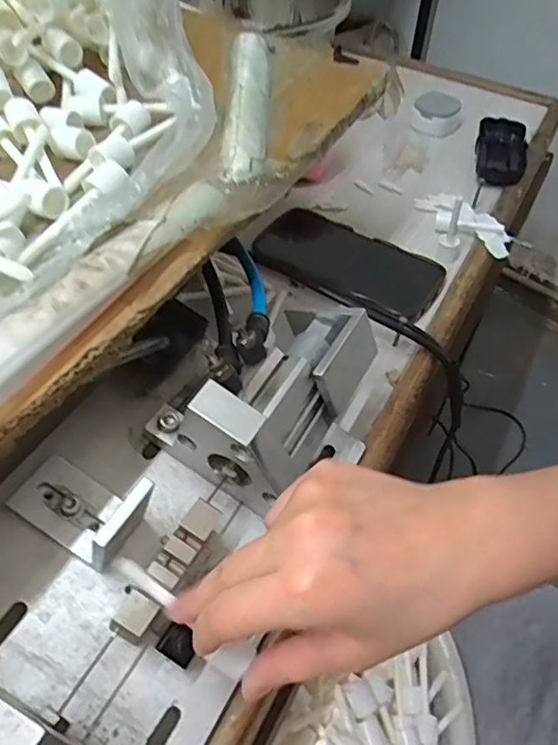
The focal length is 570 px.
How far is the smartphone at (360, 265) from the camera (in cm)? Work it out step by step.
Edge pixels: (262, 230), (435, 301)
Real size parallel to the image plane: about 17.1 cm
Apparent size = sqrt((435 - 262)^2 + (301 - 230)^2) = 187 px
Distance from the camera = focal length * real size / apparent size = 570 * 17.1 / 187 = 52.1 cm
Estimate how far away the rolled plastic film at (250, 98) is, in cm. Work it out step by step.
Edge pixels: (253, 32), (242, 181)
Real size parallel to the image plane: about 10.0 cm
Apparent size = sqrt((253 - 242)^2 + (181 - 32)^2) = 149 px
Distance from the camera = focal length * real size / apparent size = 570 * 10.0 / 149 = 38.3 cm
